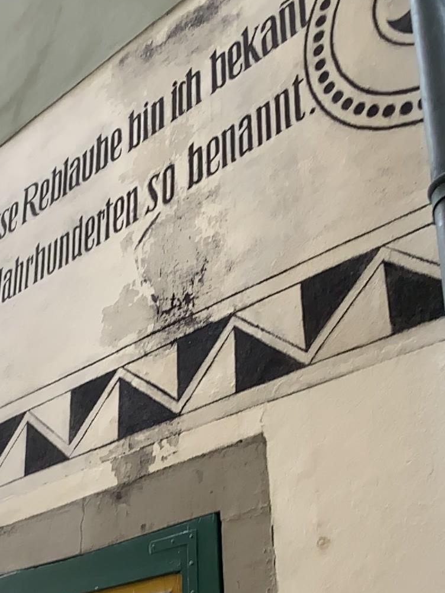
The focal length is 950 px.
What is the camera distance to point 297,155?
7.47ft

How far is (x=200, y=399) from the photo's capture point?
220 centimetres

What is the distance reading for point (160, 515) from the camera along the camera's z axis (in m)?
2.17

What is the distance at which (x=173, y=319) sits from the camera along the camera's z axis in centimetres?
238

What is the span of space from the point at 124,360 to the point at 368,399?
2.64 ft

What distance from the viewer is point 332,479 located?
185 centimetres

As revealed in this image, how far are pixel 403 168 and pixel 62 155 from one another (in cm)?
135

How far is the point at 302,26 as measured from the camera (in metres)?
2.45

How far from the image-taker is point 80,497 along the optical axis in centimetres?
240

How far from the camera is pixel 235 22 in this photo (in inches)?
104

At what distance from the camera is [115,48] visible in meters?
3.08

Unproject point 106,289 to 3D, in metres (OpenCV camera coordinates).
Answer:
(-0.32, -0.02, 2.63)

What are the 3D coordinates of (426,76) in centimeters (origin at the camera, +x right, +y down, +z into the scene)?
(39, -42, 190)

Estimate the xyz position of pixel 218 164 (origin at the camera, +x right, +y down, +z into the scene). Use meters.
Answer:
(-0.01, -0.34, 2.48)
